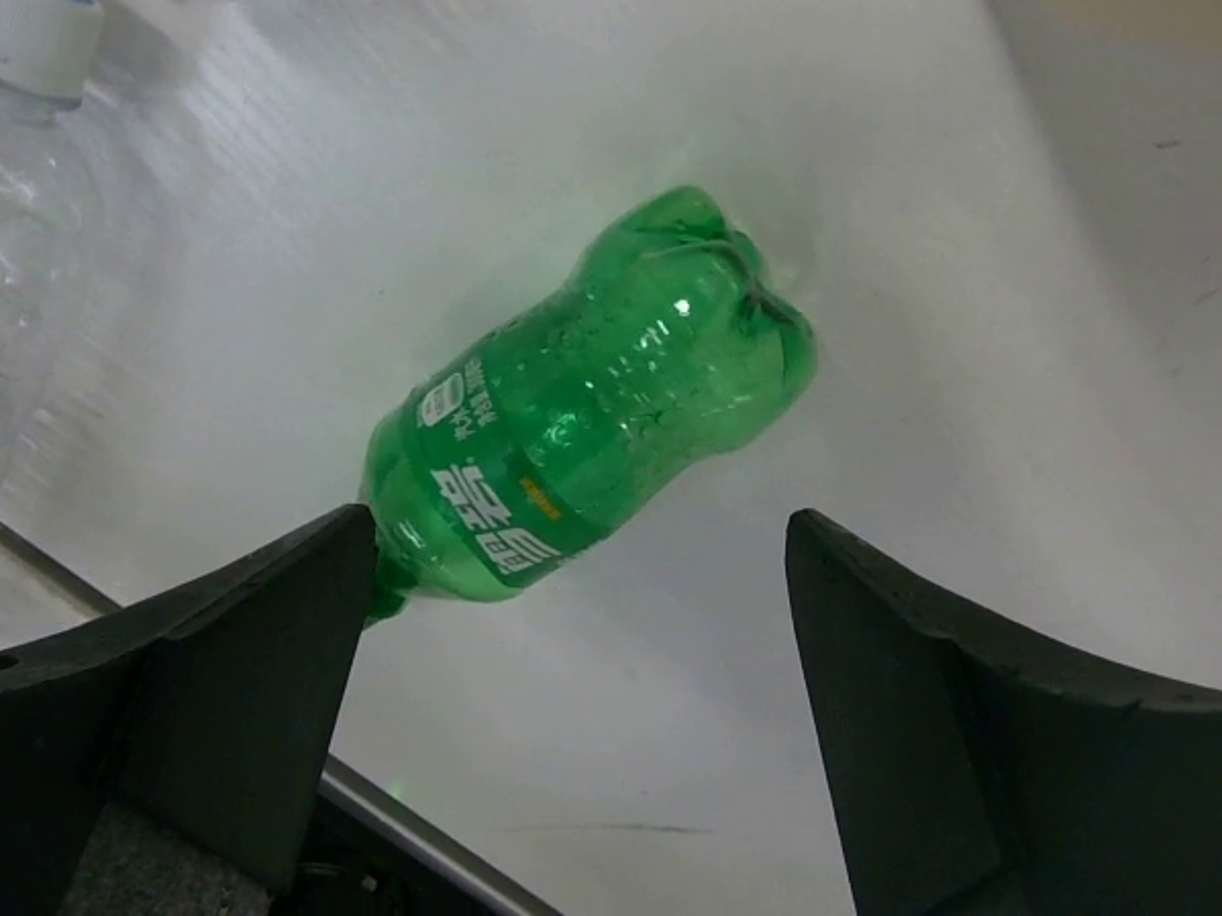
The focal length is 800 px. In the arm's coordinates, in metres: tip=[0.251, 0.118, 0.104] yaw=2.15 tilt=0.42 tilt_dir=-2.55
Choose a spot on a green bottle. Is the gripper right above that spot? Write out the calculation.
Green bottle: at (664, 355)
Spot straight below the gripper: (585, 430)
Offset right in the picture ≈ 0.017 m
Offset up in the picture ≈ 0.017 m
Picture right, in the arm's axes = (cos(yaw), sin(yaw)) = (cos(2.15), sin(2.15)) = (-0.547, 0.837)
Picture up, in the arm's axes = (-sin(yaw), cos(yaw)) = (-0.837, -0.547)
Move = offset right * picture right + offset up * picture up = 0.017 * (-0.547, 0.837) + 0.017 * (-0.837, -0.547) = (-0.024, 0.005) m
Goal = tip + move = (0.251, 0.118) + (-0.024, 0.005) = (0.227, 0.123) m
Length of the move = sqrt((-0.024)^2 + 0.005^2) = 0.025 m
Lined up (within 0.02 m)? 0.025 >= 0.02, so no
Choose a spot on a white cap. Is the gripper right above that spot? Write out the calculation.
White cap: at (15, 23)
Spot straight below the gripper: (585, 430)
Offset right in the picture ≈ -0.116 m
Offset up in the picture ≈ 0.086 m
Picture right, in the arm's axes = (cos(yaw), sin(yaw)) = (cos(2.15), sin(2.15)) = (-0.547, 0.837)
Picture up, in the arm's axes = (-sin(yaw), cos(yaw)) = (-0.837, -0.547)
Move = offset right * picture right + offset up * picture up = -0.116 * (-0.547, 0.837) + 0.086 * (-0.837, -0.547) = (-0.009, -0.144) m
Goal = tip + move = (0.251, 0.118) + (-0.009, -0.144) = (0.242, -0.026) m
Length of the move = sqrt((-0.009)^2 + (-0.144)^2) = 0.144 m
Lined up (within 0.02 m)? 0.144 >= 0.02, so no
